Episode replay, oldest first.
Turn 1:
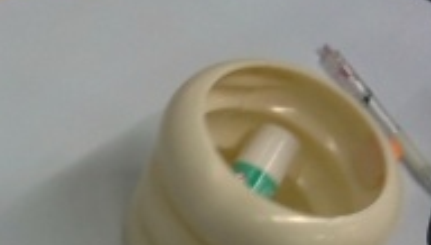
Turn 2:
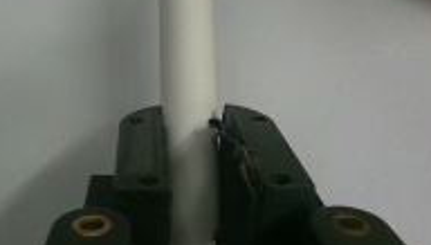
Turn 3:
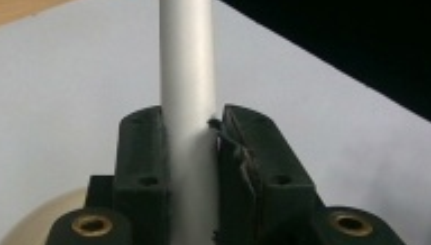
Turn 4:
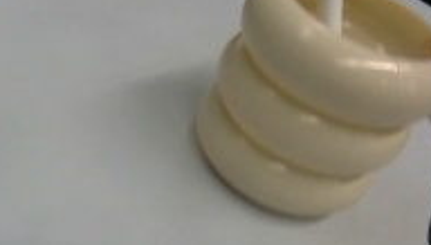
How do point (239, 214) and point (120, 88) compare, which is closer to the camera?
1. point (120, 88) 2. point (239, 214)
2.
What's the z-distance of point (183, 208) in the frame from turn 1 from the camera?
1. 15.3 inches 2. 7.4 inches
2.
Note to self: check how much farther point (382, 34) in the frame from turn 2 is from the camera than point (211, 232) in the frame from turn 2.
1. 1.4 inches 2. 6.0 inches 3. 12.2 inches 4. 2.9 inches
4.
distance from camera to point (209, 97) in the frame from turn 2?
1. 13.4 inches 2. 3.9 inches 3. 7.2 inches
2.
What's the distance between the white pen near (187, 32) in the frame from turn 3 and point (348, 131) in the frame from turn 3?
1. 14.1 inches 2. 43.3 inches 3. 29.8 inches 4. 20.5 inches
1.
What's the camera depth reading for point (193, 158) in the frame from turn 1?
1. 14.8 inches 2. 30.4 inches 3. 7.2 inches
3.
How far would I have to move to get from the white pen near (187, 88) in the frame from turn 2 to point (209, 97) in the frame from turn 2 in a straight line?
0.2 inches
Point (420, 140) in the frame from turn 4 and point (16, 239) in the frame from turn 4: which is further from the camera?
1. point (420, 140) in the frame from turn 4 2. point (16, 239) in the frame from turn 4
1.
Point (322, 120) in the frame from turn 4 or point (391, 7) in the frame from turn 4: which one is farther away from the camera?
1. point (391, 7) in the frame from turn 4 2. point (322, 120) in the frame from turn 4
1.
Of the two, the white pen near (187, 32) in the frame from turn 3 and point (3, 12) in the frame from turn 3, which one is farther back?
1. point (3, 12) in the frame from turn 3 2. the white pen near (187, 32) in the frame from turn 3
1.
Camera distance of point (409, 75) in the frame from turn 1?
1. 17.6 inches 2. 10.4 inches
1.
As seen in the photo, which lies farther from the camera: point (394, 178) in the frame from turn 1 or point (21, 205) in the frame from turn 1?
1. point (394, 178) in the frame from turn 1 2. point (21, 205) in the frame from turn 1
2.
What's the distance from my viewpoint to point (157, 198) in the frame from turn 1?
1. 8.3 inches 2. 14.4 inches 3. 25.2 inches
1.
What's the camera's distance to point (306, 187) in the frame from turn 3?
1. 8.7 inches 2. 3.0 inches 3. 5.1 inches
2.
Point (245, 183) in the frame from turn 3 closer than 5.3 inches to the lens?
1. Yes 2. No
1.
